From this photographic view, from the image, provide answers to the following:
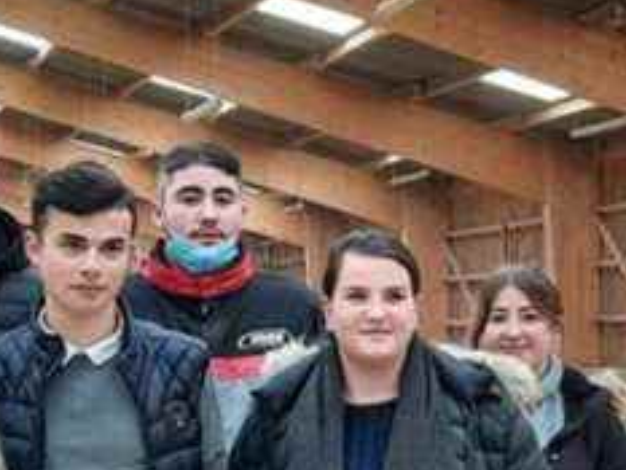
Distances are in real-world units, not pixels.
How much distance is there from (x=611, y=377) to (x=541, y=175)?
15.7 meters

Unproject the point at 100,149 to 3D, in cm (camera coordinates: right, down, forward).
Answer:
(-342, -139, 2691)

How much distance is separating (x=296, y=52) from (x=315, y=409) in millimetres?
15930

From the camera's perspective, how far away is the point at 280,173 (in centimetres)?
2304

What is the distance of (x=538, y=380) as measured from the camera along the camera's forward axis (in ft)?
10.8

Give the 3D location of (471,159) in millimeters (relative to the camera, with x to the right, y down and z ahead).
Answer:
(1858, -879, 19040)

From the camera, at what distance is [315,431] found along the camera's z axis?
2690 millimetres

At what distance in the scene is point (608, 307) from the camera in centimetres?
1921

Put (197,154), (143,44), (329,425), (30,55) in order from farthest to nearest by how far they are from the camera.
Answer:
1. (30,55)
2. (143,44)
3. (197,154)
4. (329,425)

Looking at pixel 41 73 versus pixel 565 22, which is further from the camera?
pixel 41 73

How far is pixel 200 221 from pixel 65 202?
2.10ft

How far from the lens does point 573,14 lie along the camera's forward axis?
14.6 metres

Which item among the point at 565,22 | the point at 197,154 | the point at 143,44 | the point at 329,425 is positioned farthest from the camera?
the point at 143,44

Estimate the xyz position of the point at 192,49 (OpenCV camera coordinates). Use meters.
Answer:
(-1.32, -2.04, 18.28)

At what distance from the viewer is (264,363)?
3509 mm

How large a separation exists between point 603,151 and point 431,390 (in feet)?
55.6

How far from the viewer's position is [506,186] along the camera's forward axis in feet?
63.2

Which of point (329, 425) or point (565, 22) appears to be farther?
point (565, 22)

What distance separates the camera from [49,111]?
73.2 ft

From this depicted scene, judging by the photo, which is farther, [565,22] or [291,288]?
[565,22]

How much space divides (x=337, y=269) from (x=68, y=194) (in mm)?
514

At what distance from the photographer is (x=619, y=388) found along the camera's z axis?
11.9 feet

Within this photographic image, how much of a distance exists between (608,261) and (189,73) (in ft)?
17.6
